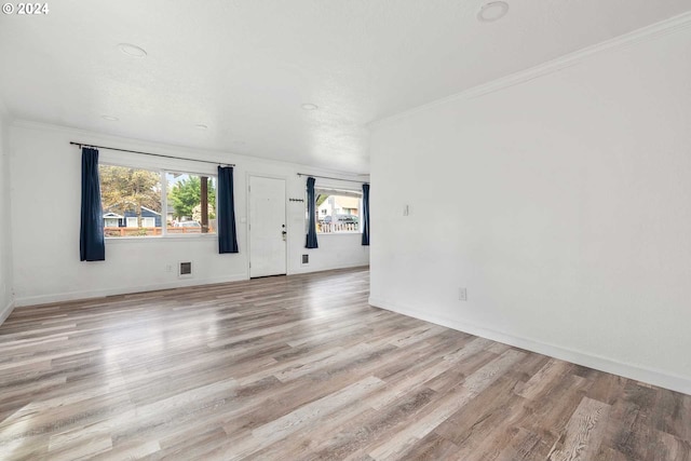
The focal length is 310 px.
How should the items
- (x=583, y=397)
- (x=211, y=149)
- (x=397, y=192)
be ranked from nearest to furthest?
1. (x=583, y=397)
2. (x=397, y=192)
3. (x=211, y=149)

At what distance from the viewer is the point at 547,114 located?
268cm

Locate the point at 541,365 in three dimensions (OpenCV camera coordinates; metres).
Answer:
(1.58, 1.09, 2.50)

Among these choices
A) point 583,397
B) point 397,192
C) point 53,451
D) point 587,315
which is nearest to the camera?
point 53,451

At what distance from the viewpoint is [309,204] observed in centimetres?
720

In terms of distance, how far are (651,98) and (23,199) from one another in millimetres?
6915

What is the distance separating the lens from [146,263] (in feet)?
17.0

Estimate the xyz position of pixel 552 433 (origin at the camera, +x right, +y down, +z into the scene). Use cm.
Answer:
(113, 111, 169)

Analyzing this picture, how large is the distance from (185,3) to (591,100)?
3.02 metres

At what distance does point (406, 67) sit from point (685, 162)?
2.10 metres

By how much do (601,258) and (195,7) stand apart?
3.41 m

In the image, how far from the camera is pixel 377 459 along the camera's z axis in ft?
4.94

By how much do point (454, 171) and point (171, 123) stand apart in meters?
3.73

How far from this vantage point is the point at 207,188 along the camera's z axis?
5902 mm

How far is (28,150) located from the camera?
14.0 feet

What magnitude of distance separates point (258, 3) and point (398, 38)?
1.00 meters

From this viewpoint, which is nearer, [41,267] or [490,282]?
[490,282]

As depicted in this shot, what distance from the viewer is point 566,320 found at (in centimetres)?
259

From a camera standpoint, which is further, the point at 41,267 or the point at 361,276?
the point at 361,276

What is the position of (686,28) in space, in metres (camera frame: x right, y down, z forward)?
(2.28, -1.35, 2.08)

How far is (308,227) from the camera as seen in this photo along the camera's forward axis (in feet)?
23.9

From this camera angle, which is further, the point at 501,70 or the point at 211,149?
the point at 211,149

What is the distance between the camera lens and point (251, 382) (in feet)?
7.32
